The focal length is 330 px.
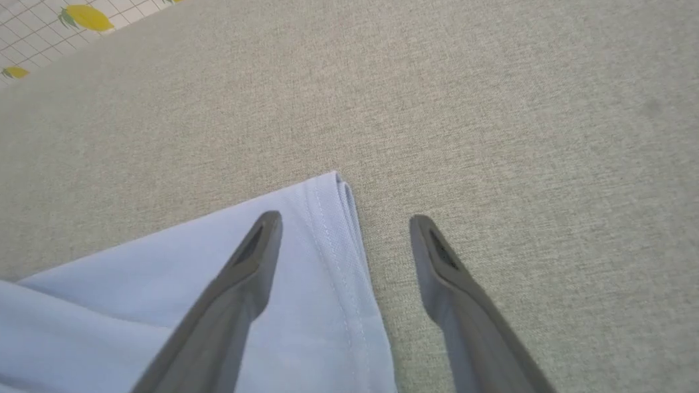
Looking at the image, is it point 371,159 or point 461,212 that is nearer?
point 461,212

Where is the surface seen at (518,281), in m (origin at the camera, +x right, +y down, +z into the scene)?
(0.070, 0.035, 0.140)

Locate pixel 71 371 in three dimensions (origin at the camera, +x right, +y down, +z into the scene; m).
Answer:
(-0.153, 0.097, 0.171)

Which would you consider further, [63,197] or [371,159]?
[63,197]

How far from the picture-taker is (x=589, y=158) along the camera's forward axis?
0.152 m

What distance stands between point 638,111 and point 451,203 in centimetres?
9.8

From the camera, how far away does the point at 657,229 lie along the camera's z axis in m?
0.136

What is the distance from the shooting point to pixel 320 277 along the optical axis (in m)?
0.159

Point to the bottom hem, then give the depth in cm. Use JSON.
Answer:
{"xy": [350, 279], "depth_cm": 15.3}

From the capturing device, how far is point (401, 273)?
15.1 cm

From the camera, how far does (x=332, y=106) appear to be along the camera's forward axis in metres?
0.198

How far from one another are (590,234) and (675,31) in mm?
129

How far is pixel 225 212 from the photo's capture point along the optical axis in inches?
7.14

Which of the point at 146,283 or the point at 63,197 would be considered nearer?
the point at 146,283

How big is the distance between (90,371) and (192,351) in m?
0.167

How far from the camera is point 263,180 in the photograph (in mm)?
189

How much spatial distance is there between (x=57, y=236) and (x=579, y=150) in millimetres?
321

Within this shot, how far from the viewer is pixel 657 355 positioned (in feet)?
0.398
